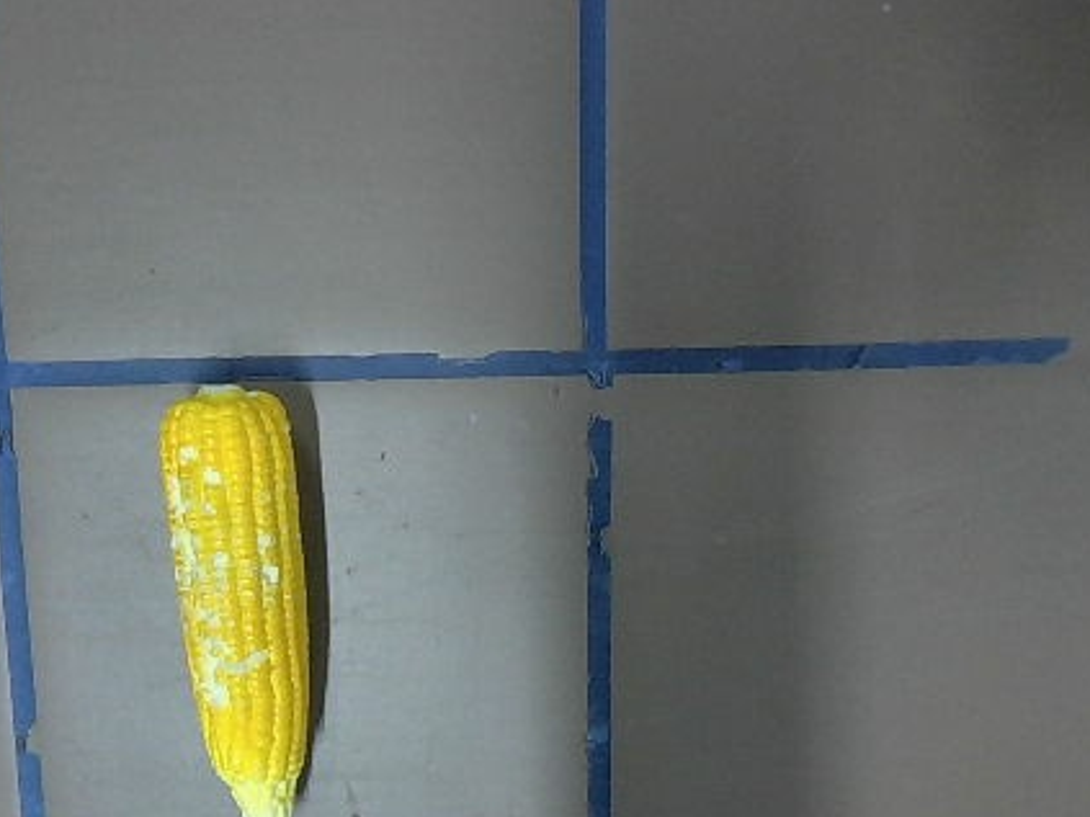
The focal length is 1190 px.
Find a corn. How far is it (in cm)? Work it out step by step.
Pixel: (225, 439)
Edge pixels: (181, 622), (304, 606)
Apparent size = √((304 − 181)² + (622 − 606)²) = 124 px
Physical size ≈ 4.6 cm
Depth = focal length × physical size ÷ apparent size = 1190 × 4.6 ÷ 124 = 44.1 cm
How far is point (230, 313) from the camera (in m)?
0.468
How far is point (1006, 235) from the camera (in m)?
0.461
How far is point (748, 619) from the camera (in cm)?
48.9
